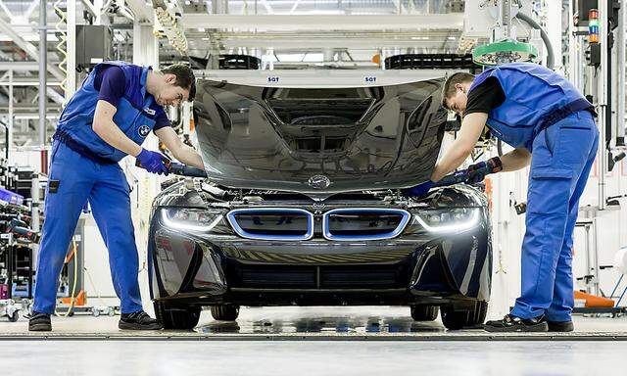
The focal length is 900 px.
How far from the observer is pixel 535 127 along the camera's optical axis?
14.2ft

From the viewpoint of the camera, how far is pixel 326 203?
13.6 ft

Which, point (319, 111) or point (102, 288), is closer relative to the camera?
point (319, 111)

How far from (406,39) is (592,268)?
3596mm

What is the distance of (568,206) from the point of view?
14.0 feet

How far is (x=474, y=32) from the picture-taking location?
9094 mm

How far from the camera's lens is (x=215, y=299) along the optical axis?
406 centimetres

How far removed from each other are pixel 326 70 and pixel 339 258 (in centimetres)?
553

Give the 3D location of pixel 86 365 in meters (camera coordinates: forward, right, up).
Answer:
(2.57, -0.65, -0.51)

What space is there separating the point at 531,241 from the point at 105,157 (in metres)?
2.29

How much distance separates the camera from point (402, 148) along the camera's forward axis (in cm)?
453

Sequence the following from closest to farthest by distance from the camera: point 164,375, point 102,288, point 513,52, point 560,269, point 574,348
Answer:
point 164,375, point 574,348, point 560,269, point 513,52, point 102,288

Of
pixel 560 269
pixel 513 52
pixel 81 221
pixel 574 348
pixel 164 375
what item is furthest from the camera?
pixel 81 221

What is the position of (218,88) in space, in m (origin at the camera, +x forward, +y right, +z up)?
(4.76, -0.50, 0.53)

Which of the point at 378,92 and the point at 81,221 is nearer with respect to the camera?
the point at 378,92

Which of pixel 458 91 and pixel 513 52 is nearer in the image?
pixel 458 91

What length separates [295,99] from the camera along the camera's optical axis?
486cm

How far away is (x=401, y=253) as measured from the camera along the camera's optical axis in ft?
13.1

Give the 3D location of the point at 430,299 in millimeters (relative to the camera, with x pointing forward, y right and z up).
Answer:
(4062, 530, -503)

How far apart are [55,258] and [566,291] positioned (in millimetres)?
2636

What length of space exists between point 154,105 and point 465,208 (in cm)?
187

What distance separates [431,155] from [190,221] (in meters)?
1.25

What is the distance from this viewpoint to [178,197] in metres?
4.27
